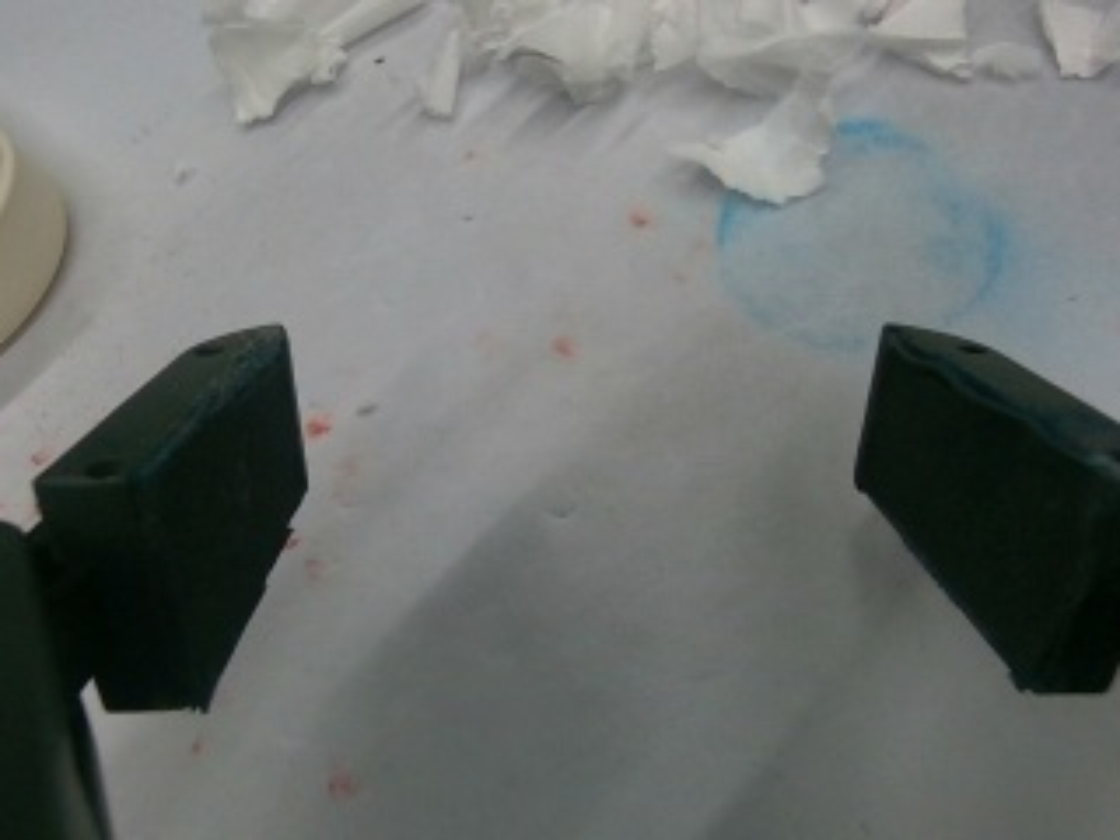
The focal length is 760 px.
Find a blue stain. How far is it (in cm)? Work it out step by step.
Position in the image: (890, 250)
Edges: (749, 314), (963, 181)
Size in the image = √((963 - 749)² + (314 - 181)²) = 252 px
Actual size ≈ 4.3 cm
Depth = focal length · actual size / size in the image = 760 · 4.3 / 252 = 13.0 cm
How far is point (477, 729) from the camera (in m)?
0.105
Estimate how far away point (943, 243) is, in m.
0.123
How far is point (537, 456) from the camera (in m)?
0.122
